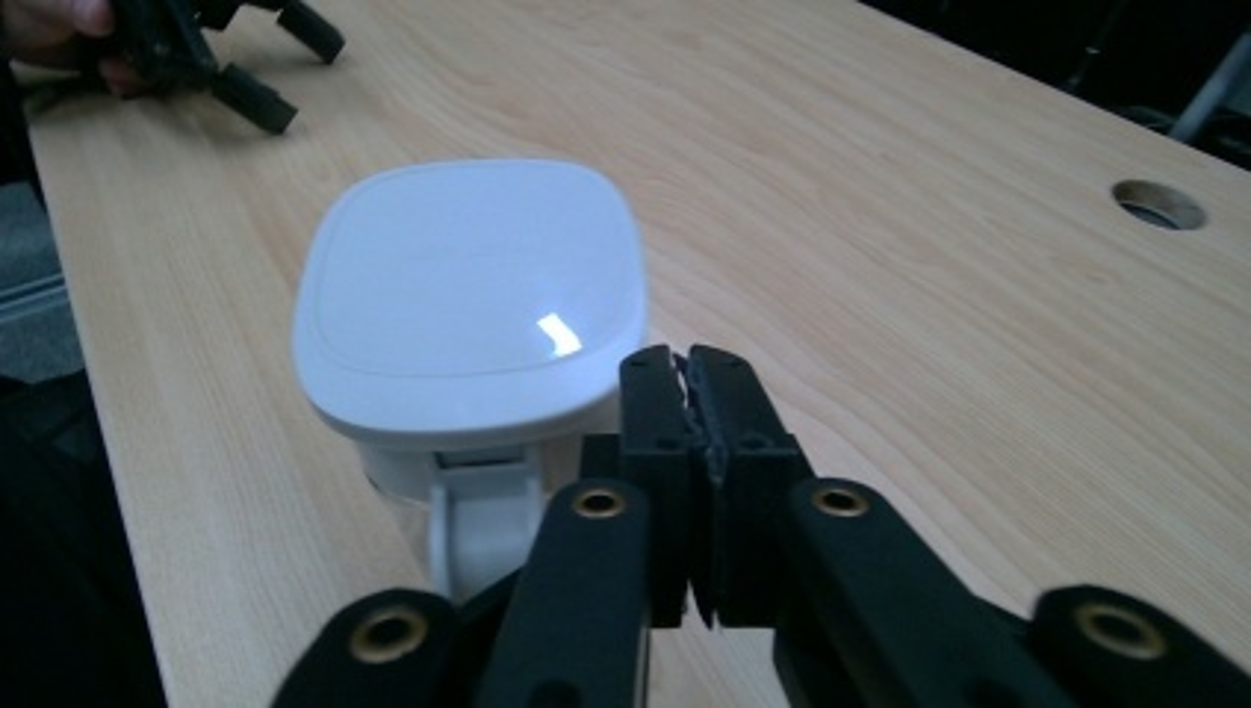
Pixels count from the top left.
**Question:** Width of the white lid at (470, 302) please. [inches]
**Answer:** About 3.1 in

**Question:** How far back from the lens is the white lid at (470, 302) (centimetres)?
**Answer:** About 14.5 cm

